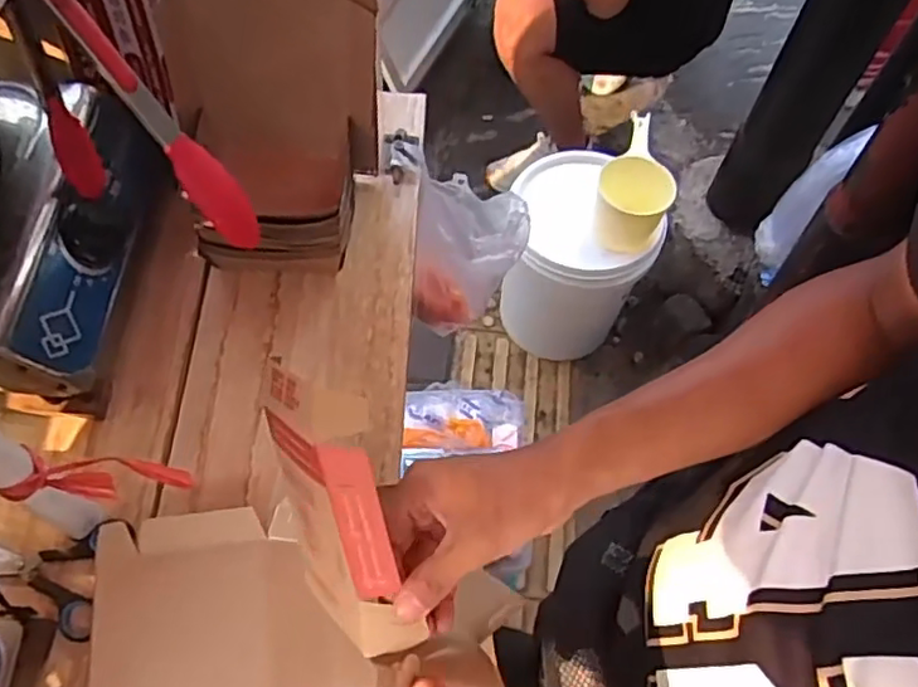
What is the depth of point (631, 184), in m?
1.27
